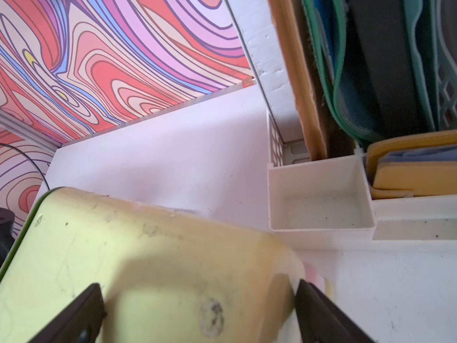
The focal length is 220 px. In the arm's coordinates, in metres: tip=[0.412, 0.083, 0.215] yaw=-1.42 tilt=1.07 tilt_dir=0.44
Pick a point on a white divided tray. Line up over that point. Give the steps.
White divided tray: at (324, 213)
Spot straight below the gripper: (205, 296)
Error right in the picture ≈ 0.059 m
Error up in the picture ≈ 0.092 m
Picture right, in the arm's axes = (cos(yaw), sin(yaw)) = (cos(-1.42), sin(-1.42)) = (0.150, -0.989)
Picture up, in the arm's axes = (-sin(yaw), cos(yaw)) = (0.989, 0.150)
Move = error right × picture right + error up × picture up = 0.059 × (0.150, -0.989) + 0.092 × (0.989, 0.150) = (0.100, -0.045) m
New position = tip + move = (0.412, 0.083) + (0.100, -0.045) = (0.512, 0.038) m
Distance to move = √(0.100² + (-0.045)²) = 0.110 m
Lined up before moving (within 0.02 m)? 0.110 ≥ 0.02, so no
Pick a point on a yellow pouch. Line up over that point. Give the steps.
Yellow pouch: at (401, 179)
Spot straight below the gripper: (205, 296)
Error right in the picture ≈ 0.115 m
Error up in the picture ≈ 0.080 m
Picture right, in the arm's axes = (cos(yaw), sin(yaw)) = (cos(-1.42), sin(-1.42)) = (0.150, -0.989)
Picture up, in the arm's axes = (-sin(yaw), cos(yaw)) = (0.989, 0.150)
Move = error right × picture right + error up × picture up = 0.115 × (0.150, -0.989) + 0.080 × (0.989, 0.150) = (0.096, -0.102) m
New position = tip + move = (0.412, 0.083) + (0.096, -0.102) = (0.508, -0.019) m
Distance to move = √(0.096² + (-0.102)²) = 0.140 m
Lined up before moving (within 0.02 m)? 0.140 ≥ 0.02, so no
